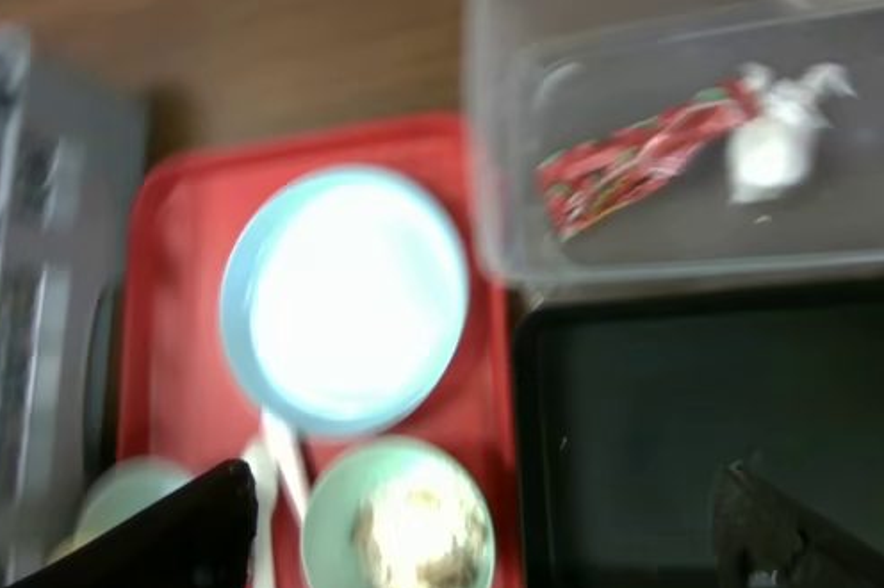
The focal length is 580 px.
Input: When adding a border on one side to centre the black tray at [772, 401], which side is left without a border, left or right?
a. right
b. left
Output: b. left
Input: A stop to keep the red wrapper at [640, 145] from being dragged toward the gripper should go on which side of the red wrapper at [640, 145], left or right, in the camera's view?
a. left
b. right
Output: a. left
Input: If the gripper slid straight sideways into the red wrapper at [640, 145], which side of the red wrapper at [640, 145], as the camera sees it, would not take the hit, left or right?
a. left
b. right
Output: b. right
